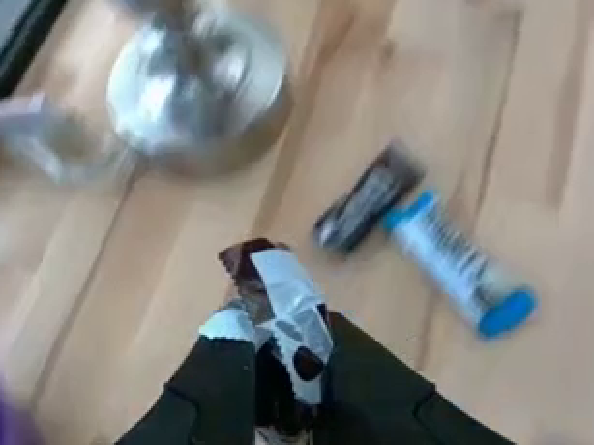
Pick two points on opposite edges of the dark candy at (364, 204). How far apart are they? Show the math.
True size ≈ 7.9 cm
Opposite edges: (323, 246), (410, 158)
Size in pixels = √((410 − 323)² + (246 − 158)²) = 124 px
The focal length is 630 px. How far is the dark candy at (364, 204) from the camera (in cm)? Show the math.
Distance from the camera = focal length × true size / size in pixels = 630 × 7.9 / 124 = 40.1 cm
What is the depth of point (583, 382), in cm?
32.0
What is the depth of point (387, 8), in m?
0.459
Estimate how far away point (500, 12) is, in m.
0.437
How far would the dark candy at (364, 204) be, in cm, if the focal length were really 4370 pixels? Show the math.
Distance from the camera = focal length × true size / size in pixels = 4370 × 7.9 / 124 = 278.4 cm
